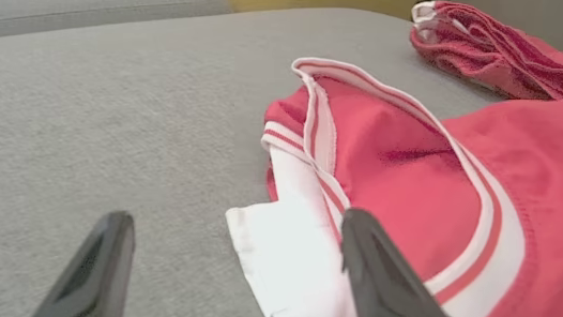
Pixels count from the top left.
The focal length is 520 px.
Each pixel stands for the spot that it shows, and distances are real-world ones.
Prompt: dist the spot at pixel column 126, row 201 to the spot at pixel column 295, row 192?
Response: Looks like 7.0 cm.

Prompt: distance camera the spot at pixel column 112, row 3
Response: Depth: 59.6 cm.

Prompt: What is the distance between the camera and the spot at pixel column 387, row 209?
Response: Its depth is about 21.0 cm.

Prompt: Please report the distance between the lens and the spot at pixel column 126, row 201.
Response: 21.4 cm from the camera.

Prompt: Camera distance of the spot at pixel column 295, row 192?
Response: It's roughly 21.2 cm from the lens.

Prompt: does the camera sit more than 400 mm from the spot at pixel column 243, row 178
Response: no

